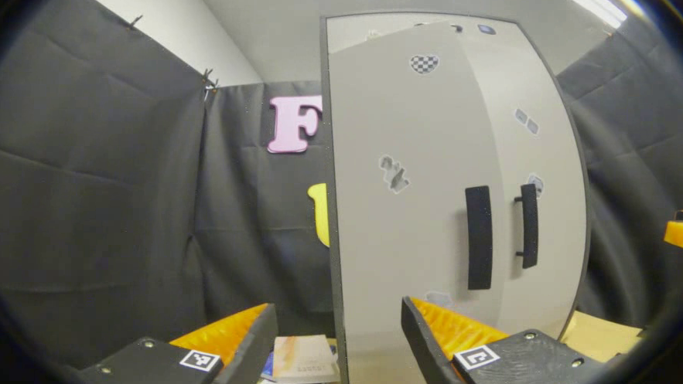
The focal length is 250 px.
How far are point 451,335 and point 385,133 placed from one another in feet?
1.14

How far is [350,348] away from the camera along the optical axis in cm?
39.2

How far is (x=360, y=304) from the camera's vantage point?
1.275 ft

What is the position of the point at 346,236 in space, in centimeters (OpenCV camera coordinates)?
(0.8, 8.6, 40.9)

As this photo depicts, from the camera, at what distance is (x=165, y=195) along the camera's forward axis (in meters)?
0.79

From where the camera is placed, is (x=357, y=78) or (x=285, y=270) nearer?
(x=357, y=78)

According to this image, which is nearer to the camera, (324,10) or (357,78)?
(357,78)

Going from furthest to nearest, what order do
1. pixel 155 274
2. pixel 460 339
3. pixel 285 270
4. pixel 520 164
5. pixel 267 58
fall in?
pixel 267 58, pixel 285 270, pixel 155 274, pixel 520 164, pixel 460 339

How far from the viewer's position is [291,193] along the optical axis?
1082 mm

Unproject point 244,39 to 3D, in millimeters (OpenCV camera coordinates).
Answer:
(-1134, -2037, 2235)

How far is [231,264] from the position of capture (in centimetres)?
94.6

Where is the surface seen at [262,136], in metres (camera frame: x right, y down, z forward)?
(-0.379, -0.302, 1.117)

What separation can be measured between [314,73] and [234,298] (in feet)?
10.62

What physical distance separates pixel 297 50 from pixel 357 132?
2902 millimetres

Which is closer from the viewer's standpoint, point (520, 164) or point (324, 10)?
point (520, 164)

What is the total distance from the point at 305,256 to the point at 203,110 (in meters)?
0.97

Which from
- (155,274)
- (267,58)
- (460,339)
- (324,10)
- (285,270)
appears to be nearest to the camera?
(460,339)

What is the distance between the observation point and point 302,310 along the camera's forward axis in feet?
3.17

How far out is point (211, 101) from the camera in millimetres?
1087

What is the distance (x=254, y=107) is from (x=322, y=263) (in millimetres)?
927

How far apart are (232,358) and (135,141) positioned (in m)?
0.94

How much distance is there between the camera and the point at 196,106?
102.3cm

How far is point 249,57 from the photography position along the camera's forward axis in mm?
2602
